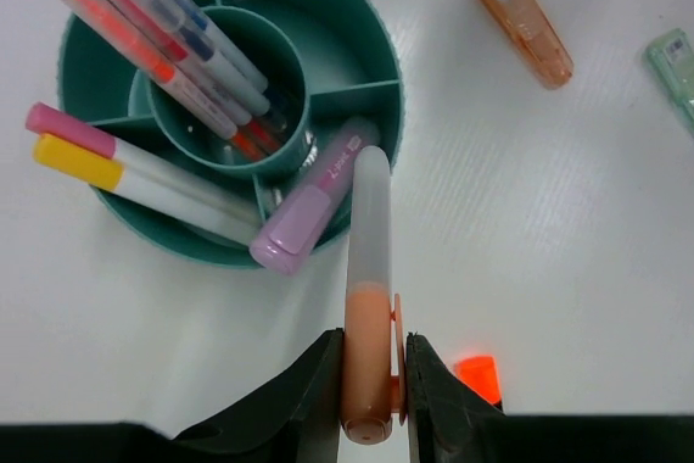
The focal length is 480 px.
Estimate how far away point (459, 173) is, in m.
0.325
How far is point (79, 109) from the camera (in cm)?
20.9
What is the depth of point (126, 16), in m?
0.155
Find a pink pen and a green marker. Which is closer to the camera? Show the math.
Pink pen: pixel (290, 234), depth ~ 20.5 cm
Green marker: pixel (672, 57), depth ~ 32.5 cm
Depths: 20.5 < 32.5
Answer: pink pen
